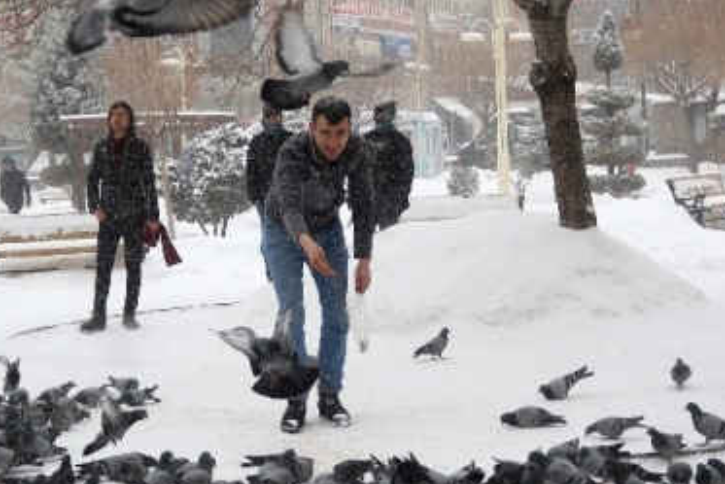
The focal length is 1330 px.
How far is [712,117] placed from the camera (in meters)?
53.6

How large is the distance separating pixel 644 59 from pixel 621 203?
22.7 metres

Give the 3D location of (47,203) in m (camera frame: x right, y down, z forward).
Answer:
(-10.25, -1.25, 43.79)

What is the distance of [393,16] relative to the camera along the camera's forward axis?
6144 centimetres

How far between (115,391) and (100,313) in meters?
3.18

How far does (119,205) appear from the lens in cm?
1122

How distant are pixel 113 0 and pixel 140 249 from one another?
665 centimetres

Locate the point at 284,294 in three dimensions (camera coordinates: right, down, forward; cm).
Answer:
(-45, 30, 768)

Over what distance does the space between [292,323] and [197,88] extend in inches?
1208

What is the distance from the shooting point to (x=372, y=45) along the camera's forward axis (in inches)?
2371

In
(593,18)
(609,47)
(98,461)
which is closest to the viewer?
(98,461)

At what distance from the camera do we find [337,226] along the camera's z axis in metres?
7.50

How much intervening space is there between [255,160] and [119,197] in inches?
55.1

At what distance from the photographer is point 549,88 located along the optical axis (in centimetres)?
1200

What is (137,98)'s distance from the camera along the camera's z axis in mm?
34246

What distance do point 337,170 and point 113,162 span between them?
13.8 ft

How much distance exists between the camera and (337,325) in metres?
7.58

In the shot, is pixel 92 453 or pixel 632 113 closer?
pixel 92 453

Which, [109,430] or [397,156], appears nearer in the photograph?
[109,430]

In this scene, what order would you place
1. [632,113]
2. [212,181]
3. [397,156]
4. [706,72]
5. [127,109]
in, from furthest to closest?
[632,113] → [706,72] → [212,181] → [397,156] → [127,109]

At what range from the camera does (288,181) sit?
23.8 ft

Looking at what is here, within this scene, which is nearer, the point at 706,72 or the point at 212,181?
the point at 212,181

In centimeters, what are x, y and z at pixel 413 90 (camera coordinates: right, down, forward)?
(247, -736, 6501)
